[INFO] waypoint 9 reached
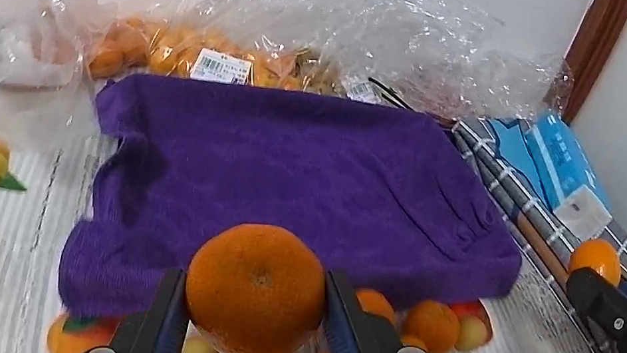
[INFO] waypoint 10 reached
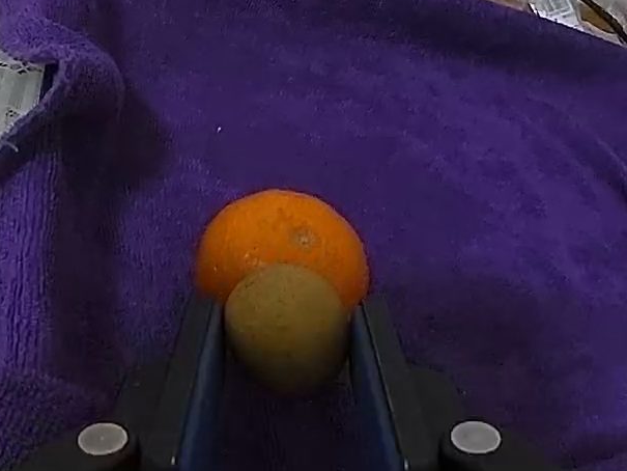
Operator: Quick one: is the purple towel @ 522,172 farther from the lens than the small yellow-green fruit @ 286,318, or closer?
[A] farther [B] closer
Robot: [A] farther
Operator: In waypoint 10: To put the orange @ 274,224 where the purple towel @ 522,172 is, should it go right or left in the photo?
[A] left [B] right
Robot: [B] right
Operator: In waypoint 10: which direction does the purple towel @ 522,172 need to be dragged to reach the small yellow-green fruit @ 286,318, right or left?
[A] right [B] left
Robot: [B] left
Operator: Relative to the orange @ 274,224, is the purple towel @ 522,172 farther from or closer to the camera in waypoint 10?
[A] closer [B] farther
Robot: [B] farther
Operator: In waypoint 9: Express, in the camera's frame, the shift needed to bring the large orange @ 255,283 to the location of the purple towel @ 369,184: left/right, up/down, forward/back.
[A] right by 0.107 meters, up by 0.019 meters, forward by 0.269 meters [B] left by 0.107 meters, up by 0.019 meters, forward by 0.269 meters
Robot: [A] right by 0.107 meters, up by 0.019 meters, forward by 0.269 meters
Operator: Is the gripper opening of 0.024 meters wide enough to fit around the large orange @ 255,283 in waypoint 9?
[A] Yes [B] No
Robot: [B] No
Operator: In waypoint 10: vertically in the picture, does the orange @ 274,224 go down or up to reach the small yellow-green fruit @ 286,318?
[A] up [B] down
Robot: [B] down
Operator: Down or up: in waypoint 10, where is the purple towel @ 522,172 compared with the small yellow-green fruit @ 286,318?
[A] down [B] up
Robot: [B] up
